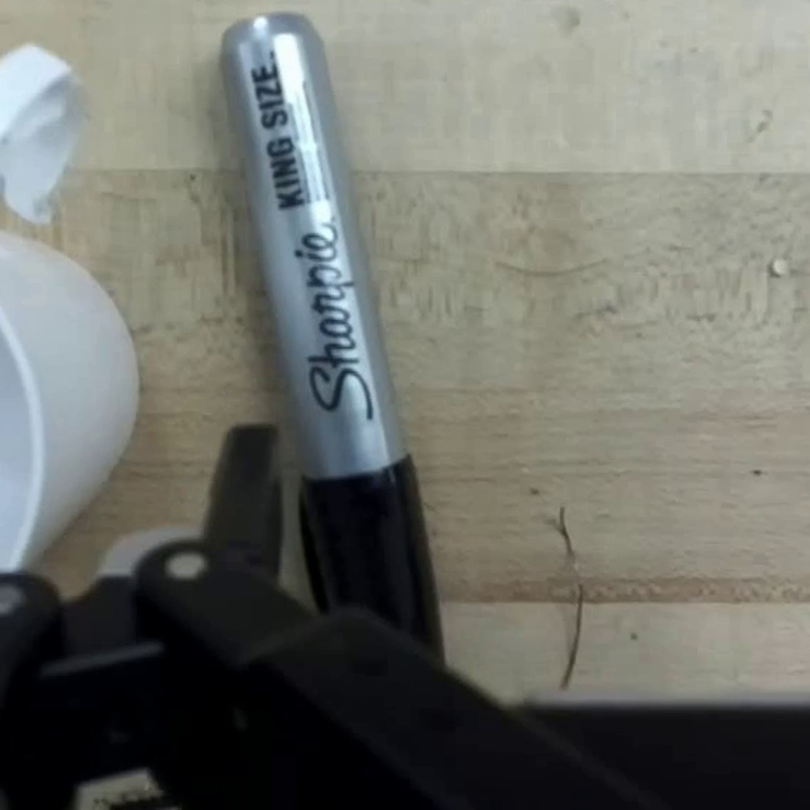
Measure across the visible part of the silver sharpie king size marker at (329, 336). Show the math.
True size: about 1.9 cm
Endpoints: (280, 346), (378, 328)
Size in the image = sqrt((378 - 280)^2 + (346 - 328)^2) = 100 px
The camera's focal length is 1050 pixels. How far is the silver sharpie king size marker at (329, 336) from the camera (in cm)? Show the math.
Depth = focal length * true size / size in the image = 1050 * 1.9 / 100 = 19.9 cm
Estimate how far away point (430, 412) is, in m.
0.224
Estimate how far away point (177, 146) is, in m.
0.218
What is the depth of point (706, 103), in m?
0.219
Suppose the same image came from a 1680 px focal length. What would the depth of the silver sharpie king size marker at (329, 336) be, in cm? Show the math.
Depth = focal length * true size / size in the image = 1680 * 1.9 / 100 = 31.9 cm
